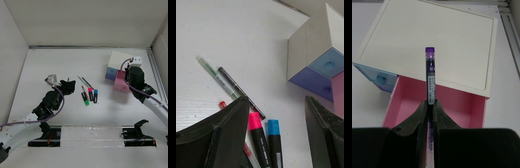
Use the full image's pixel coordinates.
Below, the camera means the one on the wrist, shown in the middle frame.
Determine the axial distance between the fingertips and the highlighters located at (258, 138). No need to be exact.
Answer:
61 mm.
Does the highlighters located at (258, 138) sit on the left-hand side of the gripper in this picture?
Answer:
Yes.
